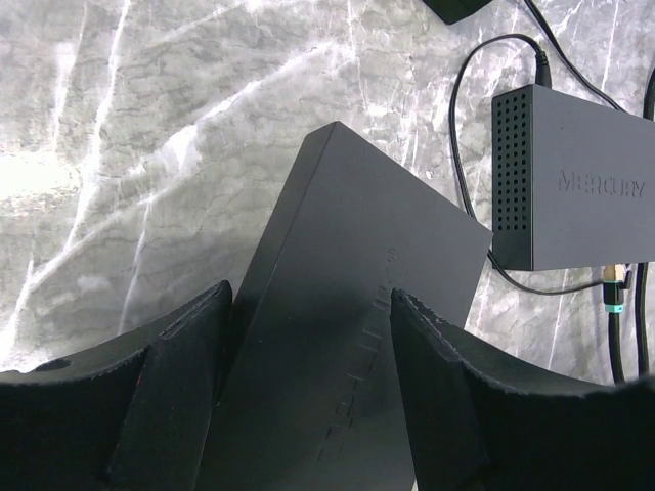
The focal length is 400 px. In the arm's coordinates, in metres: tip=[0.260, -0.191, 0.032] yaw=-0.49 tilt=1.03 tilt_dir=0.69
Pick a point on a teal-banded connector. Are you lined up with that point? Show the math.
Teal-banded connector: pixel (615, 276)
Spot straight below the gripper: (310, 295)
Offset right in the image ~ 0.241 m
Offset up in the image ~ 0.004 m
Image right, in the arm's axes = (cos(yaw), sin(yaw)) = (cos(-0.49), sin(-0.49)) = (0.882, -0.471)
Image up, in the arm's axes = (-sin(yaw), cos(yaw)) = (0.471, 0.882)
Move = offset right * image right + offset up * image up = 0.241 * (0.882, -0.471) + 0.004 * (0.471, 0.882) = (0.214, -0.110) m
Target = tip + move = (0.260, -0.191) + (0.214, -0.110) = (0.474, -0.301) m
Distance to move = sqrt(0.214**2 + (-0.110)**2) = 0.241 m
Lined up (within 0.02 m)? 0.241 >= 0.02, so no
